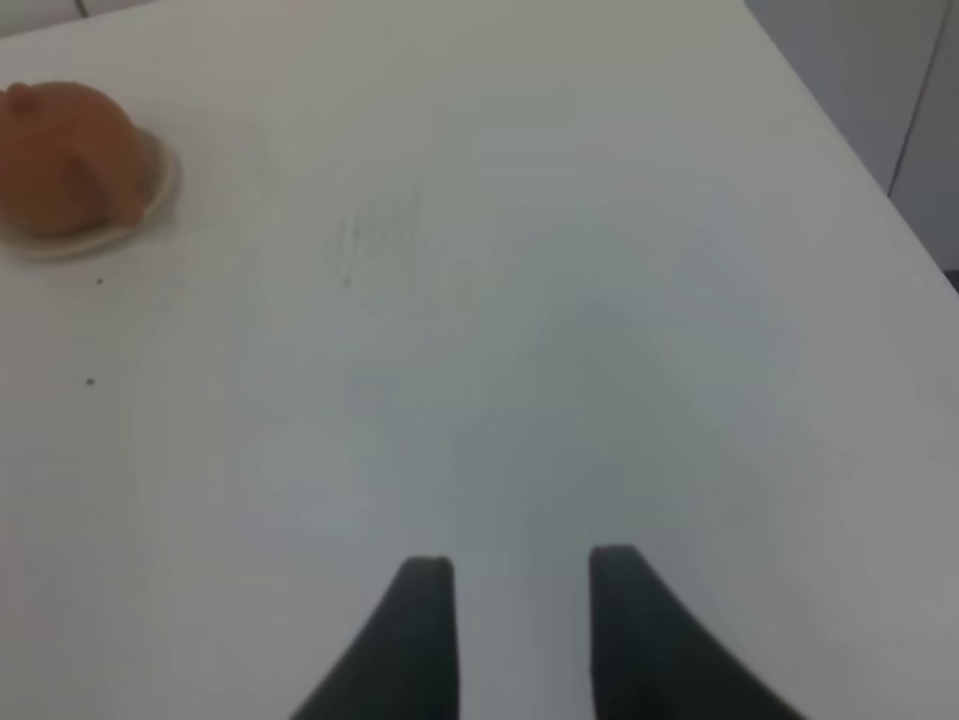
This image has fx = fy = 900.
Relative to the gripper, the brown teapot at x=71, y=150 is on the left.
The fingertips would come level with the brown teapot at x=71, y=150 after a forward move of 0.38 m.
